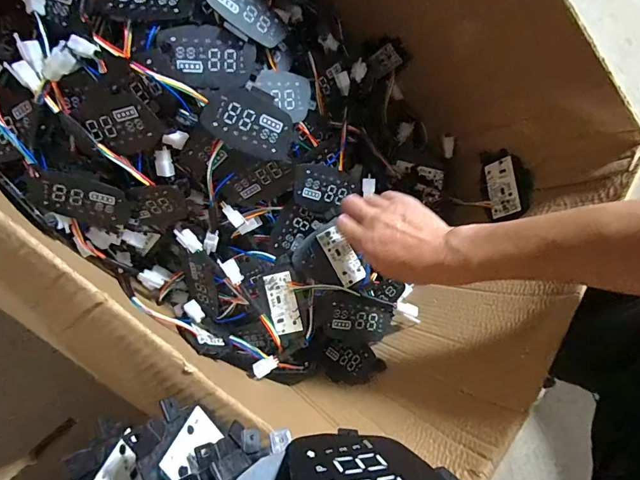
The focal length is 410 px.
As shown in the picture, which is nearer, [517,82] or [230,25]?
[230,25]

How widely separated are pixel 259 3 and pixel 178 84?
138 millimetres

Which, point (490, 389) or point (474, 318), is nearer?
point (490, 389)

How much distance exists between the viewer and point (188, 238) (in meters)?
0.54

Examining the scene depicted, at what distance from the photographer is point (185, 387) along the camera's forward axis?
0.831 ft

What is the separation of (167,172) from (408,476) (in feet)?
1.41

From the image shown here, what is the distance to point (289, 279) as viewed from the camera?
1.812 ft

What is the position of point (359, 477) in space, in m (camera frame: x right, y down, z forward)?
(0.016, 0.098, 0.167)

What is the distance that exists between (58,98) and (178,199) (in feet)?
0.54

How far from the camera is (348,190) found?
56.4 centimetres

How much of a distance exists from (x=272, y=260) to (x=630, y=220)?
15.75 inches

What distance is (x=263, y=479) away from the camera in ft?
0.58

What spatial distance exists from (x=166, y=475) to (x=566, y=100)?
533mm

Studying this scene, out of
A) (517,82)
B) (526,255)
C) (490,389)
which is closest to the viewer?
(526,255)

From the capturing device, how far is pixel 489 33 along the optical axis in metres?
0.51

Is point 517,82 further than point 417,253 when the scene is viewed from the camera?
Yes

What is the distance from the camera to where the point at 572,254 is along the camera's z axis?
0.32 m

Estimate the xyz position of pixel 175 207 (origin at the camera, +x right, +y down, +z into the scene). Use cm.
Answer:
(-17.8, -4.0, 50.0)

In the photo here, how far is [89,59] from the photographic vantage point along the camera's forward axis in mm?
442

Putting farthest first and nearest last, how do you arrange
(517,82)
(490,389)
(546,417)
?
1. (546,417)
2. (517,82)
3. (490,389)

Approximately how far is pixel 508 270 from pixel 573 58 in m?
0.26

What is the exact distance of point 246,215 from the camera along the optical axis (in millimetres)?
553

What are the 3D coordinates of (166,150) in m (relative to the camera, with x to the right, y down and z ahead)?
(-0.182, -0.106, 0.481)
